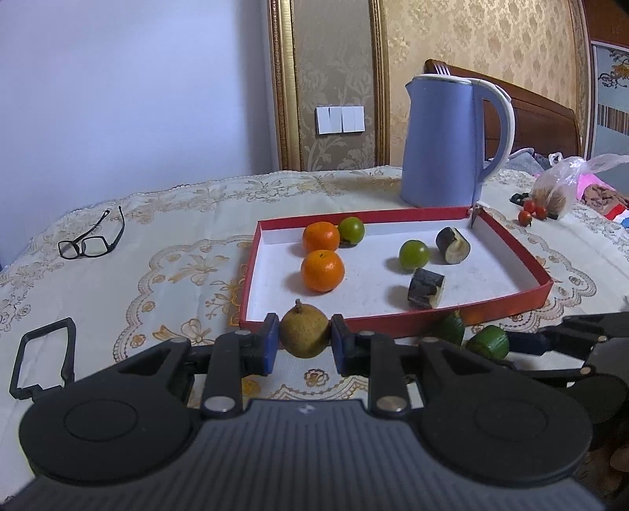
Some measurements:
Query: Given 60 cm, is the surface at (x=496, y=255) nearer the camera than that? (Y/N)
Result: Y
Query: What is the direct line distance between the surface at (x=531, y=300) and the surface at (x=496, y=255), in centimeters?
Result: 11.1 cm
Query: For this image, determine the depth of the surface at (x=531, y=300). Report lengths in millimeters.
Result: 227 mm
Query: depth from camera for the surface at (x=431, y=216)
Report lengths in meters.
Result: 0.385 m
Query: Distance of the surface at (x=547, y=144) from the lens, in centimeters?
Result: 126.6 cm
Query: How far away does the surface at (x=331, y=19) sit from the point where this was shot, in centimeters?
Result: 72.9 cm
